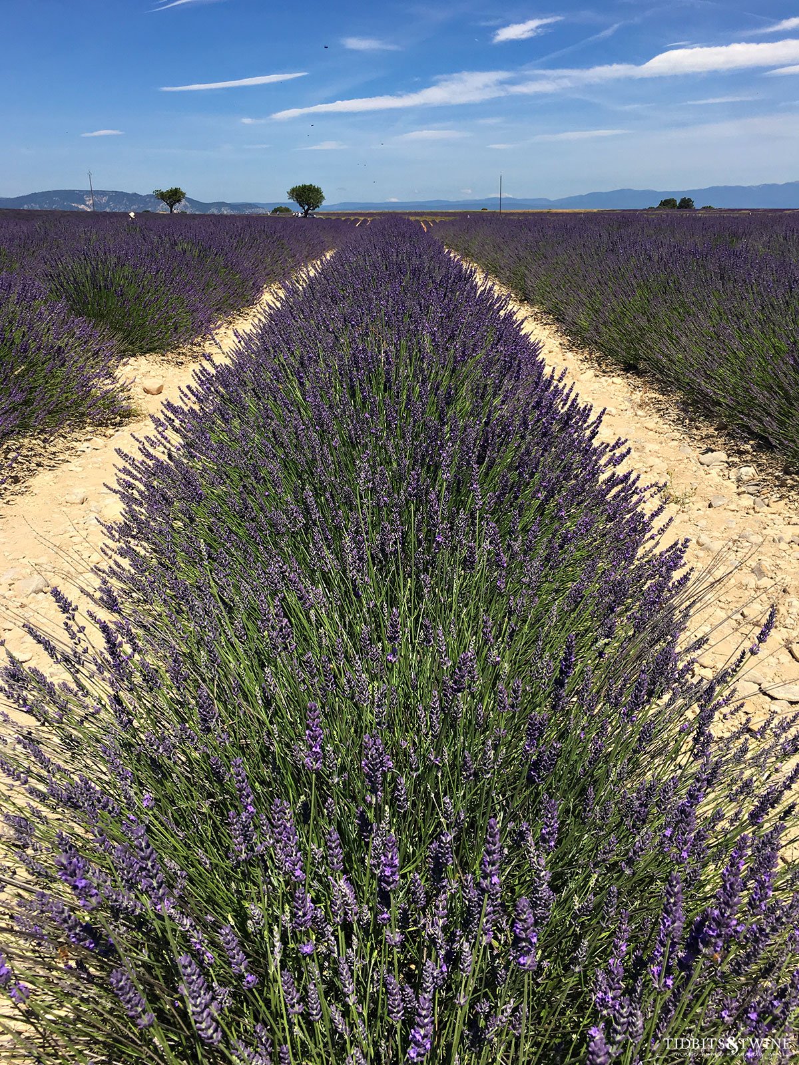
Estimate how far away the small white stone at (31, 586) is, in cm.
273.6
